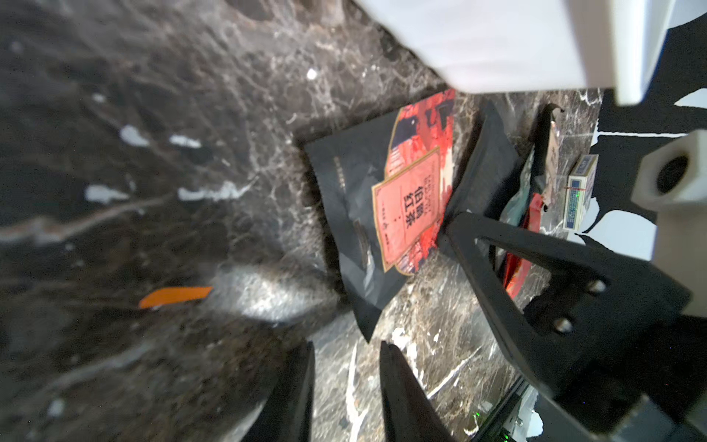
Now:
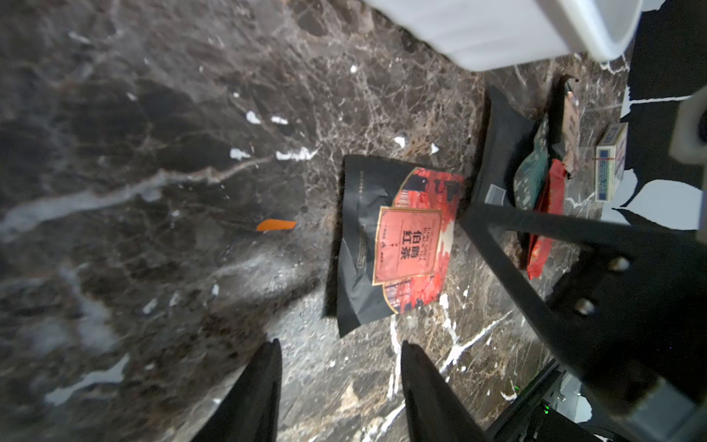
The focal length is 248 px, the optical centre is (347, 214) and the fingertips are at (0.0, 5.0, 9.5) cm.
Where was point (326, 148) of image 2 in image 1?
[265, 182]
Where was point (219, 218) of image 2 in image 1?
[63, 298]
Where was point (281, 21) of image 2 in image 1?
out of view
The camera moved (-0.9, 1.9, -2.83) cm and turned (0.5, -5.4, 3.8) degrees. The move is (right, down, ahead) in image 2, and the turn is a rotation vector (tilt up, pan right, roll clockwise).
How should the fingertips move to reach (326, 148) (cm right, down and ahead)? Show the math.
In image 1: (265, 182)
Lens distortion: small
Corrected for the turn = (265, 182) rotated by (-0.5, 5.4, -3.8) degrees = (288, 190)
Shift in y = 190 - 148 = 42 px
Pixels from centre = 190 - 214 = -24 px
Depth = (focal length * move down - pixels from centre * move ahead) / shift = (248 * 1.9 - (-24) * (-2.83)) / 42 = (471.2 - 67.92) / 42 = 403.28 / 42 = 9.6 cm
Right of the camera: about -0.8 cm
Down from the camera: about -2.4 cm
Offset = (right, down, depth) - fingertips = (-0.8, -2.4, 9.6) - (0.0, 5.0, 9.5) = (-0.8, -7.4, 0.1) cm
If I closed now, would that point be between the fingertips? no
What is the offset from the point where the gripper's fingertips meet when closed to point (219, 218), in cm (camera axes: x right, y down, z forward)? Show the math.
In image 1: (63, 298)
Lens distortion: small
Corrected for the turn = (63, 298) rotated by (-0.5, 5.4, -3.8) degrees = (117, 309)
Shift in x = 117 - 219 = -102 px
Pixels from centre = 117 - 347 = -230 px
Depth = (focal length * move right - pixels from centre * move ahead) / shift = (248 * (-0.9) - (-230) * (-2.83)) / (-102) = (-223.2 - 650.9) / (-102) = -874.1 / (-102) = 8.6 cm
Right of the camera = (x - centre x) * depth / focal length = (219 - 347) * 8.6 / 248 = -4.4 cm
Down from the camera = (y - centre y) * depth / focal length = (218 - 214) * 8.6 / 248 = 0.1 cm
Offset = (right, down, depth) - fingertips = (-4.4, 0.1, 8.6) - (0.0, 5.0, 9.5) = (-4.4, -4.9, -0.9) cm
If I closed now, would that point be between the fingertips? no
